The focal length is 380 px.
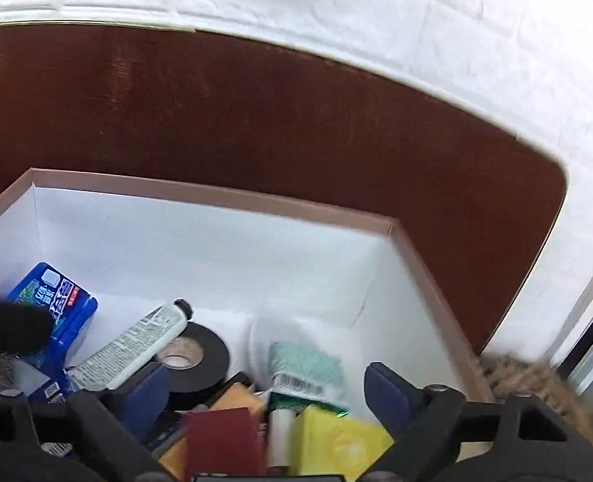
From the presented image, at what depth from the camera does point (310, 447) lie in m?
0.205

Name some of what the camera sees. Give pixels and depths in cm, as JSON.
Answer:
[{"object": "white box", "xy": [205, 192], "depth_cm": 29.1}]

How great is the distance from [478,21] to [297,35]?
0.558 ft

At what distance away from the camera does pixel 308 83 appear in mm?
273

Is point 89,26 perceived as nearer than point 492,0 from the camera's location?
Yes

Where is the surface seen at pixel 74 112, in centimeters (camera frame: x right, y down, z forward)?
(-17.2, -10.6, 26.0)

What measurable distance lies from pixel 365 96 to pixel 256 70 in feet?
0.274

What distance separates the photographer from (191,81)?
0.864 ft

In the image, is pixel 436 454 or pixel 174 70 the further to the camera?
pixel 174 70

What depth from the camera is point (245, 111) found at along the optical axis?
278 millimetres

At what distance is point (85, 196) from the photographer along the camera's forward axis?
274 mm

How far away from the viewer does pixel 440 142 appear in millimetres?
300

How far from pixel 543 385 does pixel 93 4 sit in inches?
23.72

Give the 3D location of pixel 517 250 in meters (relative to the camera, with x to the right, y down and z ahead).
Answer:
(0.227, 0.006, 0.355)

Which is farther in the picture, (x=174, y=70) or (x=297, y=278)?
(x=297, y=278)

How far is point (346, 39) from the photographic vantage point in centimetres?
29.3

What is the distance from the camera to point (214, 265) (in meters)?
0.323

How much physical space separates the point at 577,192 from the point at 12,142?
1.967 feet
